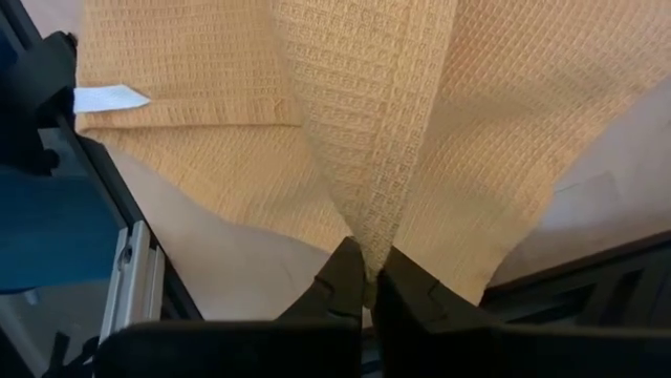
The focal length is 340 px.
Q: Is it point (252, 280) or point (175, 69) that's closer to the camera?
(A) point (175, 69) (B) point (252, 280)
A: A
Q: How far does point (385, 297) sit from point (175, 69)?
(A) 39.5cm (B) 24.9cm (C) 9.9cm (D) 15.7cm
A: D
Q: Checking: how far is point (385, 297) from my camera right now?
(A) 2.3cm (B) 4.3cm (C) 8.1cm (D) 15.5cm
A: C
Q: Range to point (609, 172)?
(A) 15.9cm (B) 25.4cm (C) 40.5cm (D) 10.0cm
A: A
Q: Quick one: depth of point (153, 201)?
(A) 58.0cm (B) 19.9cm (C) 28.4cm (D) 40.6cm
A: B
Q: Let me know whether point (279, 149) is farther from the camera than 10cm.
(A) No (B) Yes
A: B
